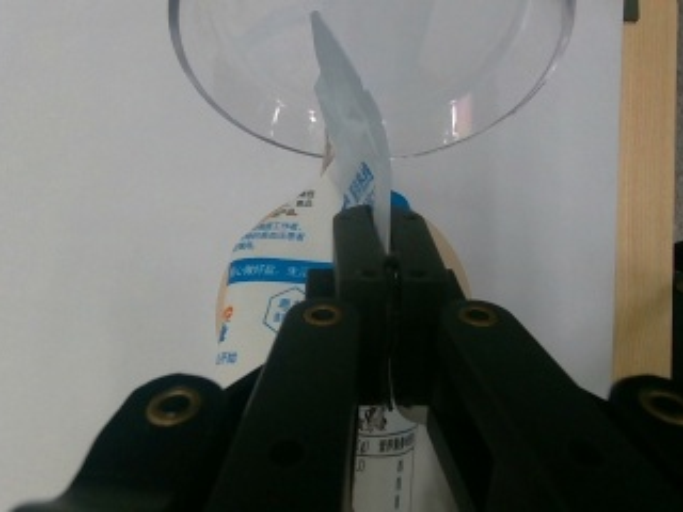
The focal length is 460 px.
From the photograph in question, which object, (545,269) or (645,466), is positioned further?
(545,269)

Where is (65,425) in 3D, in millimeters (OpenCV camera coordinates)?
(-134, 82, 222)

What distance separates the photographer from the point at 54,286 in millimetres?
231

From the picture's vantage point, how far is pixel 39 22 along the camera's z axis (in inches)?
9.85

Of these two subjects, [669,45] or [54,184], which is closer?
[54,184]

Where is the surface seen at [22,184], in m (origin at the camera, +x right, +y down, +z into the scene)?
(-0.165, -0.037, 0.238)

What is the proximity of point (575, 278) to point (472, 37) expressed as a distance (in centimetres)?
14.6

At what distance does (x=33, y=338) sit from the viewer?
0.228 metres

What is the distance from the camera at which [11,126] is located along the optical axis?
0.793ft

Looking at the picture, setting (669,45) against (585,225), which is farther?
(669,45)

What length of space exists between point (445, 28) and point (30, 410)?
29.4 cm

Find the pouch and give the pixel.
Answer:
(357, 178)

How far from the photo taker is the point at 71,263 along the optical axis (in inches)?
9.19

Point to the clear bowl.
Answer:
(242, 101)

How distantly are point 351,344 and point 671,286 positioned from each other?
10.63 inches

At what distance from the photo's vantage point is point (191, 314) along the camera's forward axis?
0.232m

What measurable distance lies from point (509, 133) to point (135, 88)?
0.204m

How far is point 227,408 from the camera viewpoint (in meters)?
0.063

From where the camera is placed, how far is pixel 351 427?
0.057 meters
